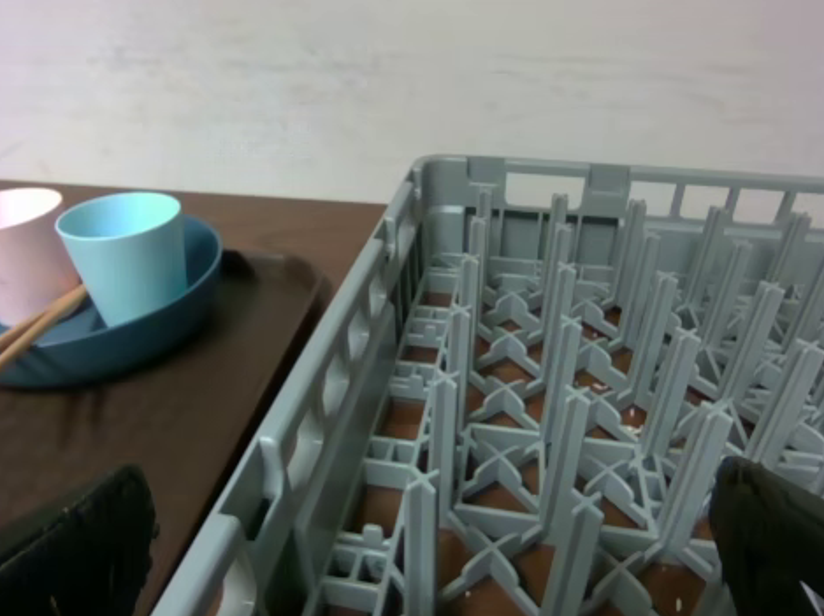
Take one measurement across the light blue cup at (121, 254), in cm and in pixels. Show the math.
True size ≈ 7.0 cm
Endpoints: (81, 275), (181, 225)
Apparent size = √((181 − 81)² + (275 − 225)²) = 112 px
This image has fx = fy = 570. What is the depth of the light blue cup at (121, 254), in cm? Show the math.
Depth = focal length × true size ÷ apparent size = 570 × 7.0 ÷ 112 = 35.6 cm
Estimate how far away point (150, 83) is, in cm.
59.9
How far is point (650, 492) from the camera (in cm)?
27.9
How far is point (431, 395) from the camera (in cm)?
23.9
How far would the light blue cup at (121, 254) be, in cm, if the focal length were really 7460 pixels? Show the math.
Depth = focal length × true size ÷ apparent size = 7460 × 7.0 ÷ 112 = 466.2 cm
